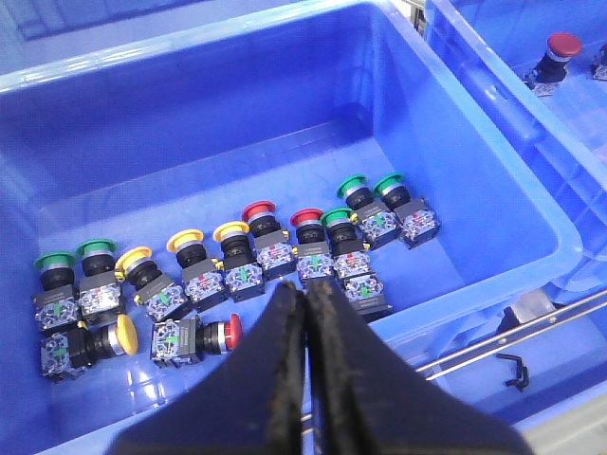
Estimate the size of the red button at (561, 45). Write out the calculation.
Real size ≈ 3.8 cm
Endpoints: (548, 45), (581, 45)
Size in the image = 581 − 548 = 33 px
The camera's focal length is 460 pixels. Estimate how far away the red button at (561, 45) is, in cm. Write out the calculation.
Distance from the camera = focal length × real size ÷ size in the image = 460 × 3.8 ÷ 33 = 53.0 cm
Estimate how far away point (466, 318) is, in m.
0.330
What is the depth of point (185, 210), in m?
0.519
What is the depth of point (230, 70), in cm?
46.6
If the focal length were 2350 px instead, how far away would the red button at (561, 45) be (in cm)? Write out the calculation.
Distance from the camera = focal length × real size ÷ size in the image = 2350 × 3.8 ÷ 33 = 270.6 cm
